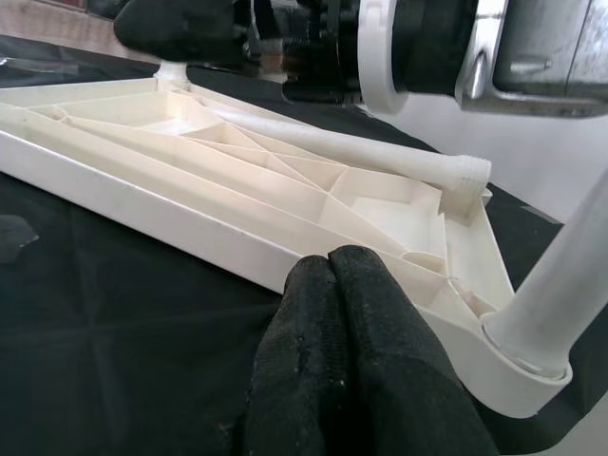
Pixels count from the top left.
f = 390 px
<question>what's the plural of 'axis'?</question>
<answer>axes</answer>
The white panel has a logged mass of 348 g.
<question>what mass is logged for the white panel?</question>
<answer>The white panel's logged mass is 348 g.</answer>
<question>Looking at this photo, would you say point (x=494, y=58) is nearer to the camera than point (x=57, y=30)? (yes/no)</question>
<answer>yes</answer>
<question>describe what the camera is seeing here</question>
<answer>A white ribbed plastic panel with white tubes lies on a black surface, with black gripper fingers in front and part of another robot arm overhead.</answer>
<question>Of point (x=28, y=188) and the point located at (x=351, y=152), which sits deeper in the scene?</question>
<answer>the point located at (x=351, y=152)</answer>
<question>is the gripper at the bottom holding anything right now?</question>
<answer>No, its fingers look closed together with nothing visible between them.</answer>
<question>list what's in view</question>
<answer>white ribbed panel, white tubes, black gripper fingers, robot arm, black covering</answer>
